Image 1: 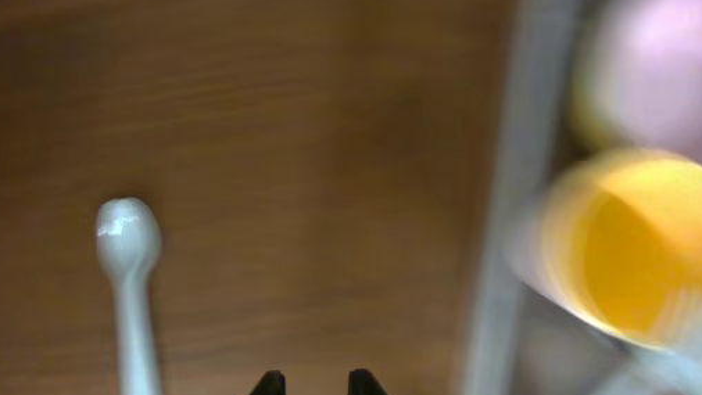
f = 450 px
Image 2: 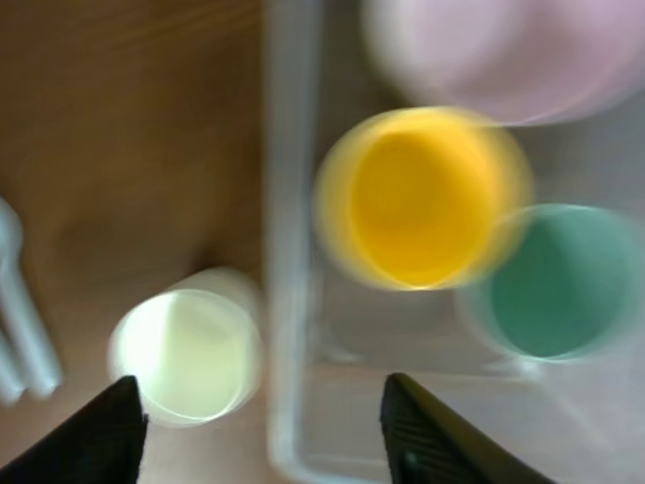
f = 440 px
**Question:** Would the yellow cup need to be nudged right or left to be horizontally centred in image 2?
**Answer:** Left.

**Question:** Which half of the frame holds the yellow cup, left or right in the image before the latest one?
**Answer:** Right.

